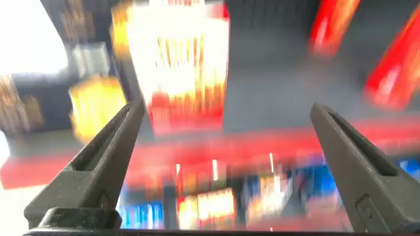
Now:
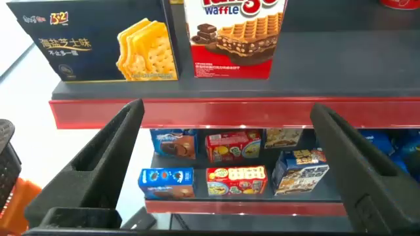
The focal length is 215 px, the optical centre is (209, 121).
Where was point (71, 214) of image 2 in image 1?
on the gripper
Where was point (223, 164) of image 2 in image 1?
[192, 195]
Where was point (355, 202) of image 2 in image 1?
on the gripper
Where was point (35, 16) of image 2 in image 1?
out of view
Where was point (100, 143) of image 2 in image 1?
on the gripper
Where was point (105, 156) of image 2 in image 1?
on the gripper
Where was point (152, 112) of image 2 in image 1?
hidden
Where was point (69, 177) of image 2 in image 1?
on the gripper
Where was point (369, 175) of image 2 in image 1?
on the gripper
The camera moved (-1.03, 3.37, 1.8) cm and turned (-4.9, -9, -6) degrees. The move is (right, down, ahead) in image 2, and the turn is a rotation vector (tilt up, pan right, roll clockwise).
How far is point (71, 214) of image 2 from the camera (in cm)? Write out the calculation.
In image 1: it moves with the camera, so can't triangulate
Depth by eye ≈ 6.2 cm
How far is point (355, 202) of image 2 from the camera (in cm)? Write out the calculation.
In image 1: it moves with the camera, so can't triangulate
Depth by eye ≈ 8.6 cm
